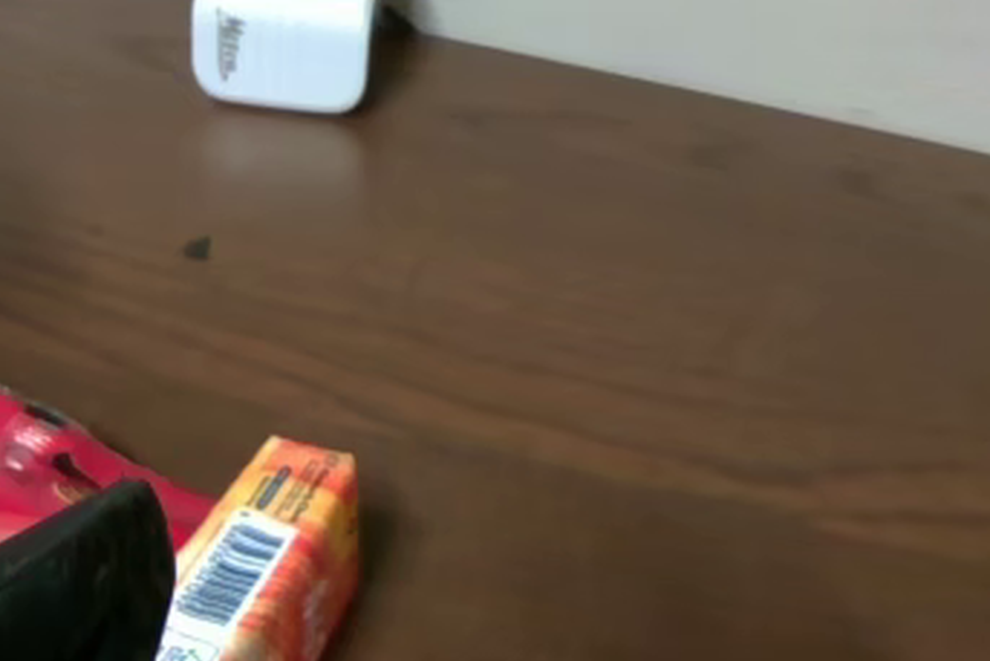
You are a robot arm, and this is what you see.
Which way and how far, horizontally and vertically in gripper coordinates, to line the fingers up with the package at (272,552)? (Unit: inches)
left 3.2 in, then down 3.4 in

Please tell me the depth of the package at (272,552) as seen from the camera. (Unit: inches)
approx. 8.4 in

